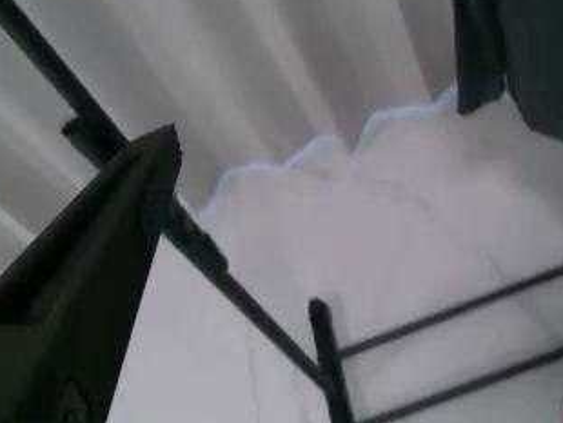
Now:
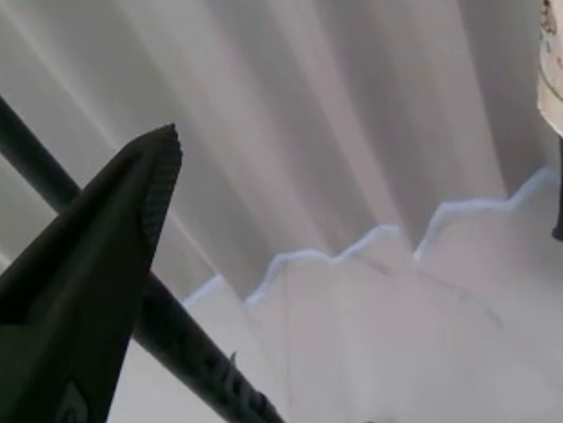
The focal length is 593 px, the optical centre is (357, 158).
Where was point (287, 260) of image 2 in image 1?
[237, 174]
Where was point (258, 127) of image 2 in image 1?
[196, 43]
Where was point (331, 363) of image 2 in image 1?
[280, 256]
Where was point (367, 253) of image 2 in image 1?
[308, 160]
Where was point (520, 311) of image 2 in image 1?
[444, 194]
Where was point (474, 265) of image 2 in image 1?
[405, 162]
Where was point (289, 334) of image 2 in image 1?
[241, 237]
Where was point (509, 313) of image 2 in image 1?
[435, 197]
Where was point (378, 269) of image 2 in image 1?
[319, 174]
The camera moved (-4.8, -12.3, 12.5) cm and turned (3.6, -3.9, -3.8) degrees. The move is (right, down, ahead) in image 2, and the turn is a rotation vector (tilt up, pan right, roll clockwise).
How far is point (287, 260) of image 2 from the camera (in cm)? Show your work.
In image 1: (237, 174)
Lens distortion: small
Corrected for the turn = (237, 174) rotated by (-3.6, 3.9, 3.8) degrees = (276, 204)
Shift in y = 204 - 260 = -56 px
Pixels from centre = 204 - 158 = 46 px
Depth = (focal length * move down - pixels from centre * move ahead) / shift = (593 * (-12.3) - 46 * 12.5) / (-56) = (-7293.9 - 575) / (-56) = -7868.9 / (-56) = 140.5 cm
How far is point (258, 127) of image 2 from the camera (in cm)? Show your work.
In image 1: (196, 43)
Lens distortion: small
Corrected for the turn = (196, 43) rotated by (-3.6, 3.9, 3.8) degrees = (247, 74)
Shift in y = 74 - 127 = -53 px
Pixels from centre = 74 - 158 = -84 px
Depth = (focal length * move down - pixels from centre * move ahead) / shift = (593 * (-12.3) - (-84) * 12.5) / (-53) = (-7293.9 - (-1050)) / (-53) = -6243.9 / (-53) = 117.8 cm
